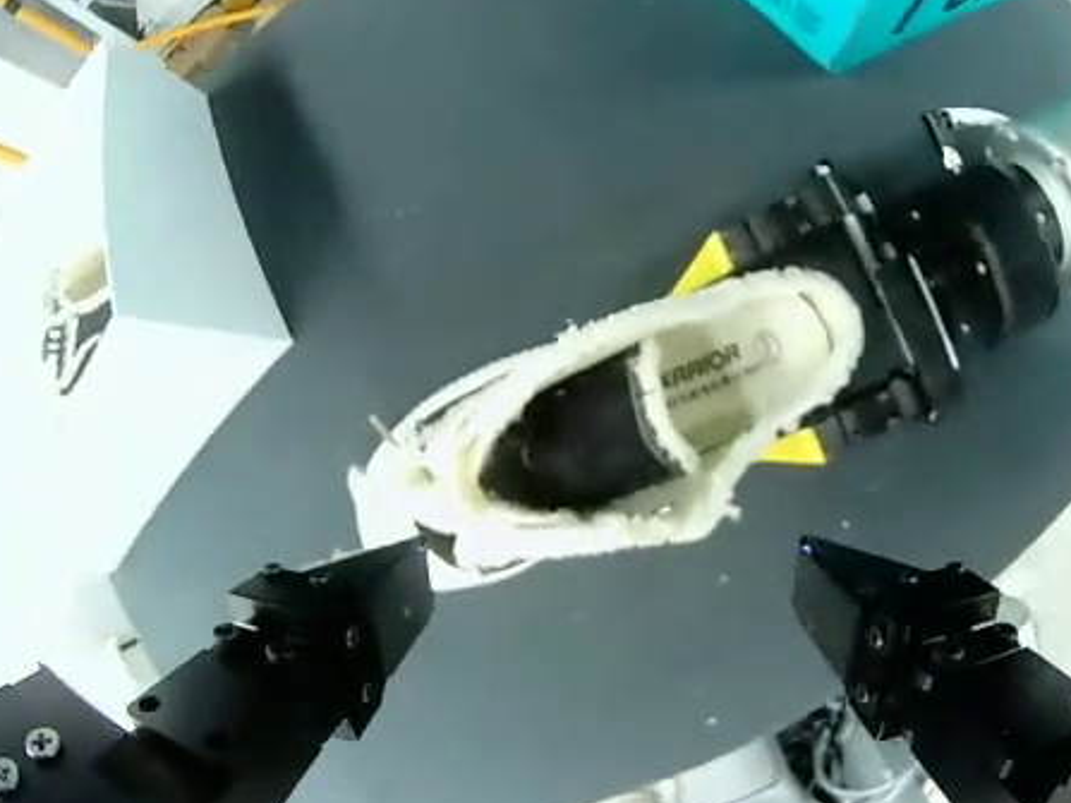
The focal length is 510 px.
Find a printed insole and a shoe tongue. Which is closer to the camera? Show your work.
Printed insole: pixel (731, 370), depth ≈ 24.0 cm
Shoe tongue: pixel (593, 439), depth ≈ 19.2 cm
Comparison: 19.2 < 24.0
Answer: shoe tongue
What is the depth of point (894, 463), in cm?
25.3
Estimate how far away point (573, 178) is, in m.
0.27
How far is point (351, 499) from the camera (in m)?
0.28
